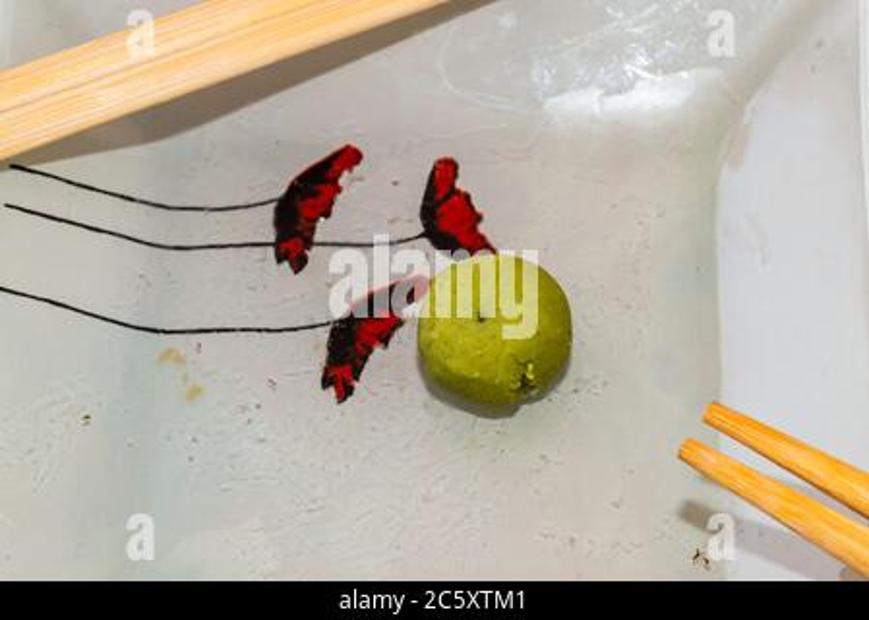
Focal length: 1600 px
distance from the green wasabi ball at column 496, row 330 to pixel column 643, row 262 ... 1.6 inches.
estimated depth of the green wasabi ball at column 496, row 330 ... 10.3 inches.
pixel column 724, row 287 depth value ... 11.1 inches.
